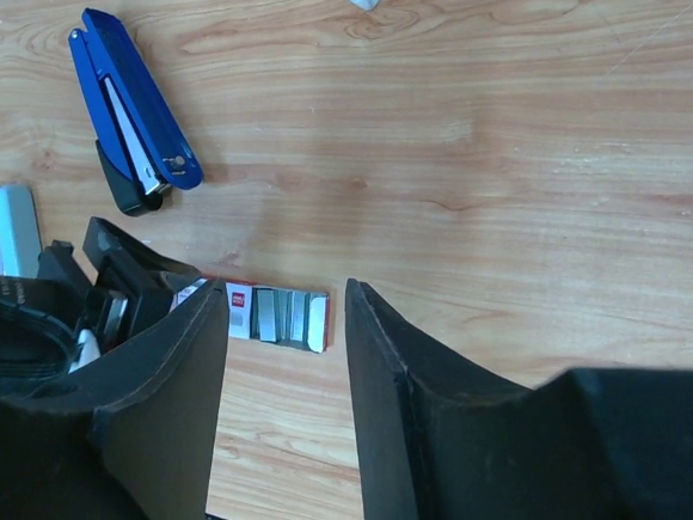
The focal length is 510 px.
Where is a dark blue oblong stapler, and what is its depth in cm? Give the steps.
Pixel: (147, 158)
Edge pixels: (80, 28), (163, 194)
Apparent size = sqrt((163 - 80)^2 + (194 - 28)^2) = 186 px
Real size: about 13.9 cm
Depth = focal length * real size / apparent size = 510 * 13.9 / 186 = 38.1 cm
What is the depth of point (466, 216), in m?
0.306
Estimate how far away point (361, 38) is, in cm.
32.2
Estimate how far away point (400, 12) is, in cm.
31.1
